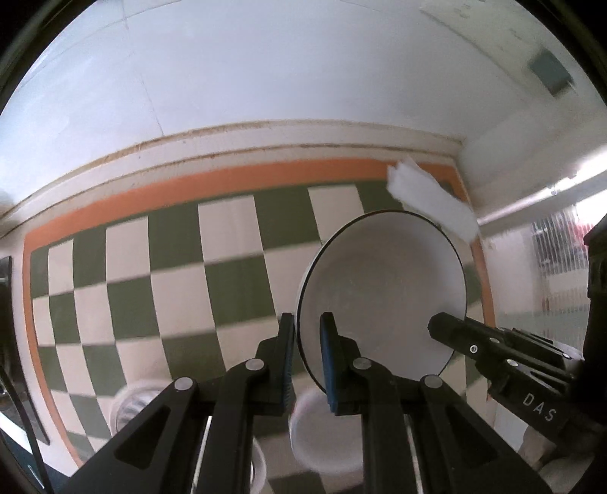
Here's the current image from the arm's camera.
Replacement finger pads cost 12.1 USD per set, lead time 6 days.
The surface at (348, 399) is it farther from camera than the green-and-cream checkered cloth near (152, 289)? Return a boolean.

False

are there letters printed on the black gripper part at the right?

Yes, it reads DAS

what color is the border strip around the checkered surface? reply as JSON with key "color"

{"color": "orange"}

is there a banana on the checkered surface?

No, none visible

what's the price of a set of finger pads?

A set of finger pads costs 12.1 USD.

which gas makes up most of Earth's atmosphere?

Nitrogen

